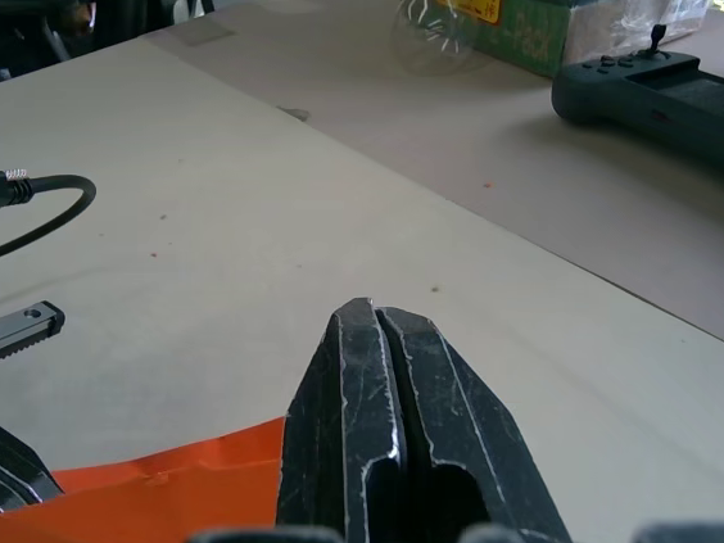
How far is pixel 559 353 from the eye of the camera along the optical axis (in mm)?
213

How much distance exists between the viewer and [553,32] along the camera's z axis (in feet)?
1.20

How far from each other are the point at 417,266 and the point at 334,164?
0.366 ft

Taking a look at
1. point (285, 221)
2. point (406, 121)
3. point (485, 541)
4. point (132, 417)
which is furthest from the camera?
point (406, 121)

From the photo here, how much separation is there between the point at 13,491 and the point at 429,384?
0.14 metres

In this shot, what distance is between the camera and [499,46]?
0.41 metres

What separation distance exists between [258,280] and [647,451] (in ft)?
0.60

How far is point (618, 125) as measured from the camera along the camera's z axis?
1.111 feet

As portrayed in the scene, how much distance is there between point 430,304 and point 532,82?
24.5cm

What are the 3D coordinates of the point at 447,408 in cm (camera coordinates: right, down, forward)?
(1.1, 1.8, 6.6)

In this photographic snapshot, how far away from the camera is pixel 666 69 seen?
32.1 centimetres

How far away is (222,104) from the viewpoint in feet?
1.35

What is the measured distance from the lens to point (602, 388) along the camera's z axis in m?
0.20

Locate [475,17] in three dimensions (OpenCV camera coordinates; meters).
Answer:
(0.095, -0.213, 0.415)

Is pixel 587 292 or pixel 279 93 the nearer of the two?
pixel 587 292

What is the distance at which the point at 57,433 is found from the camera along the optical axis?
0.20m

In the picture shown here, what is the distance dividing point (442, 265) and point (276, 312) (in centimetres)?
8.6

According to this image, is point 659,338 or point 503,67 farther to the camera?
point 503,67

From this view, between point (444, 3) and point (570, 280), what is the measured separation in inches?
11.37

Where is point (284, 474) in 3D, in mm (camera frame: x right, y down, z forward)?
(-9, 24, 61)

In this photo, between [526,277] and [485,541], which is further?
[526,277]

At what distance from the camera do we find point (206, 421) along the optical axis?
201 mm

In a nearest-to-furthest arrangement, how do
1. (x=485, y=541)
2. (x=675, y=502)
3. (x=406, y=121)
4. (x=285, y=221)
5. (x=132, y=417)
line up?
(x=485, y=541) → (x=675, y=502) → (x=132, y=417) → (x=285, y=221) → (x=406, y=121)
